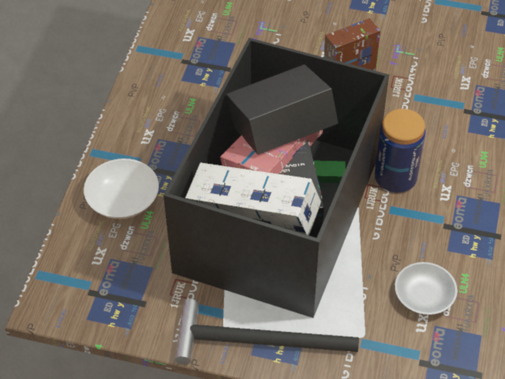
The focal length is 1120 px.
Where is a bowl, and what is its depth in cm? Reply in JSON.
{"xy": [121, 188], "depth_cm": 205.8}
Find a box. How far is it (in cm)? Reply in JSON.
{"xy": [257, 196], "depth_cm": 177.7}
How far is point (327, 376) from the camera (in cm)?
182.0
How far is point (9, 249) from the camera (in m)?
2.74
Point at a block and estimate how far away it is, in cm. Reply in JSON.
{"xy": [330, 170], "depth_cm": 205.4}
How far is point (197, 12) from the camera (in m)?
2.35
